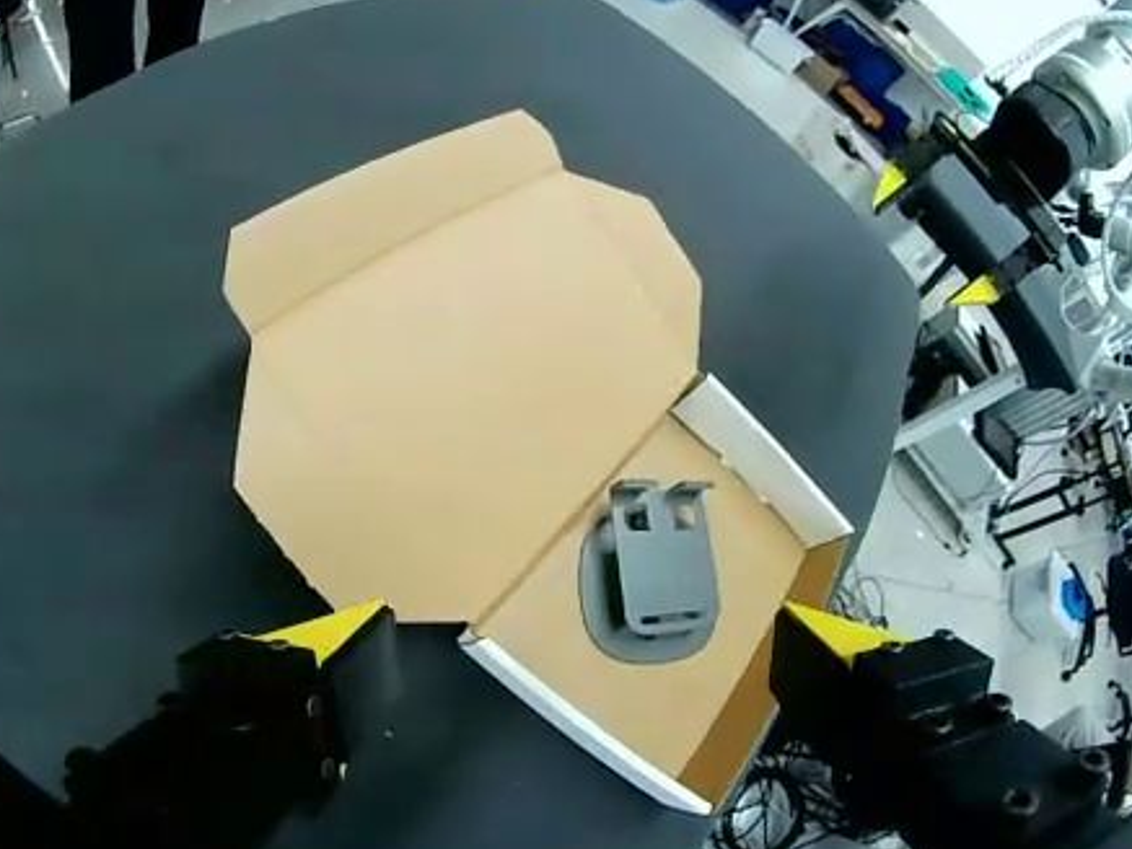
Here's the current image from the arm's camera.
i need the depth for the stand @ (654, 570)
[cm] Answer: Looks like 26.5 centimeters.
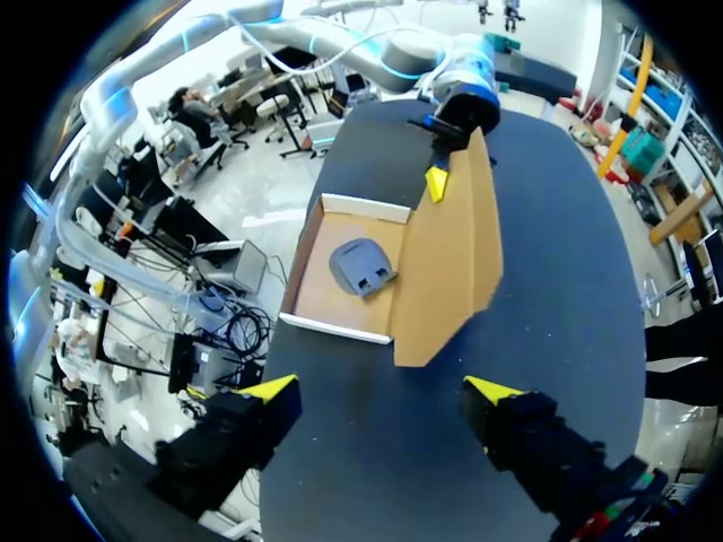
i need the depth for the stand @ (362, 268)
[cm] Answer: Looks like 33.6 centimeters.
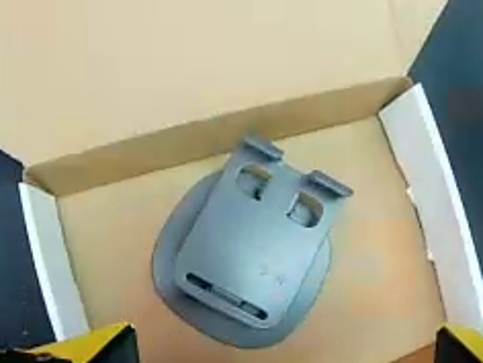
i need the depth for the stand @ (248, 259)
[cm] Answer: Looks like 19.5 centimeters.
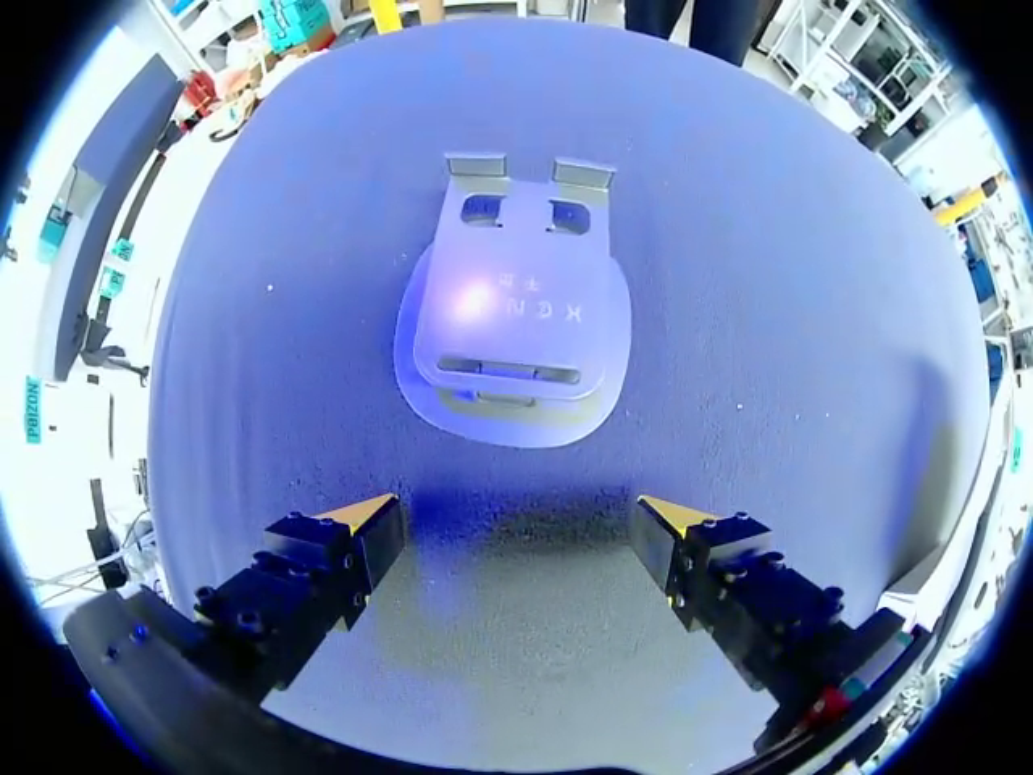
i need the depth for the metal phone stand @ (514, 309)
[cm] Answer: Looks like 10.0 centimeters.
